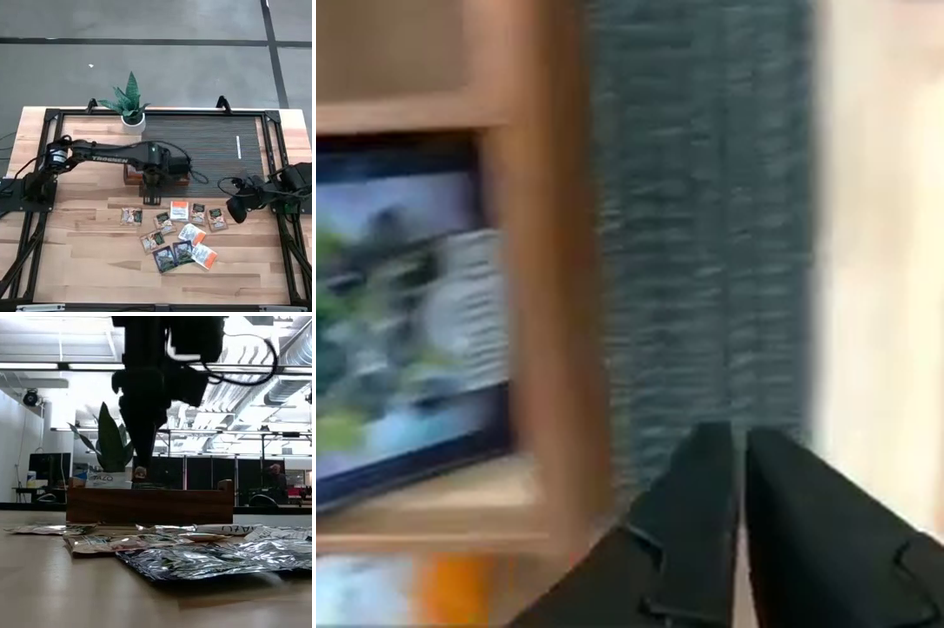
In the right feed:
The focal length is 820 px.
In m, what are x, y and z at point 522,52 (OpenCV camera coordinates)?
(-0.016, -0.039, 0.123)

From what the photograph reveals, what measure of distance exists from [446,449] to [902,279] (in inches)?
4.01

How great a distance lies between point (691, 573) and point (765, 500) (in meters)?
0.023

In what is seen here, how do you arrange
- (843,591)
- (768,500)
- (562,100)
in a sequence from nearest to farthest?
(843,591) → (768,500) → (562,100)

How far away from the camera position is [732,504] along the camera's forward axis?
0.263 ft

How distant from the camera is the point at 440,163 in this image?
0.488ft

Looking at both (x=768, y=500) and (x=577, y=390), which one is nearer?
(x=768, y=500)

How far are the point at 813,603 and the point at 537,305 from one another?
0.077 metres

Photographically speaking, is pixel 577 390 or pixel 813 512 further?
pixel 577 390

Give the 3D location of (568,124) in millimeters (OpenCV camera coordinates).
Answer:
(-11, -33, 147)

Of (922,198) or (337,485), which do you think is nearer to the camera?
(337,485)

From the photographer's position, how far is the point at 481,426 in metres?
0.161

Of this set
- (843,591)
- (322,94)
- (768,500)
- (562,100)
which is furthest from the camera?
(322,94)

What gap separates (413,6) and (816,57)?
0.080 m

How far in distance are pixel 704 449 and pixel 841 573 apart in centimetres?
3.3

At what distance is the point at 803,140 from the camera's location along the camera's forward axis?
169mm

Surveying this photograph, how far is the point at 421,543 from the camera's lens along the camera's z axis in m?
0.152

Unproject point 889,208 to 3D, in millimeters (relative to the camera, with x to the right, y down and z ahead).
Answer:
(55, -22, 172)

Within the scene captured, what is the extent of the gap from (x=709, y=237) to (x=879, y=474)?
2.78 inches

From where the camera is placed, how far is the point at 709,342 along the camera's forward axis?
186 millimetres

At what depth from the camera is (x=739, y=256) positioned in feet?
0.587

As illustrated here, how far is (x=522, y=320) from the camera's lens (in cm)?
13.7

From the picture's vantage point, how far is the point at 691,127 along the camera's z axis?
171 mm
